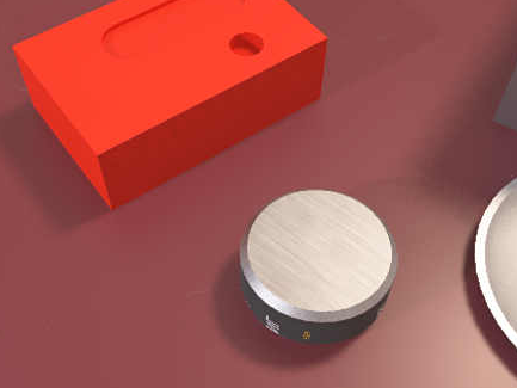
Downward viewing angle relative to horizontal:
53 degrees
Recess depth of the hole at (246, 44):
1 cm
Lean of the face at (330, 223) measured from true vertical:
90 degrees
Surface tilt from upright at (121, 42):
90 degrees
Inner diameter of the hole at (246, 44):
2 cm
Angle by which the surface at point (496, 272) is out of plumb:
69 degrees
